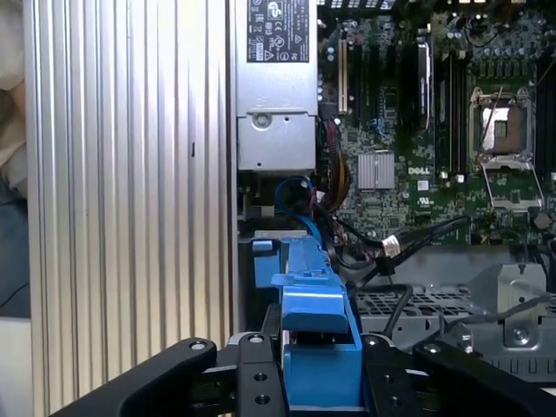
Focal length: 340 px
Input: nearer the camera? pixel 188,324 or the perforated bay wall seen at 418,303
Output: The perforated bay wall seen at 418,303
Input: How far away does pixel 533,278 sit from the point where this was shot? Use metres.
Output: ~0.342 m
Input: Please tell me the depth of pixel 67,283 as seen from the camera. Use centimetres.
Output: ~45.0 cm
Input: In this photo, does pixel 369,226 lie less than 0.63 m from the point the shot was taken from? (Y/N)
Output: Y
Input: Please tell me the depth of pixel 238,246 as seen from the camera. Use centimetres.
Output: ~29.6 cm
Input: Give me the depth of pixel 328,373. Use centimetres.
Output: ~10.1 cm
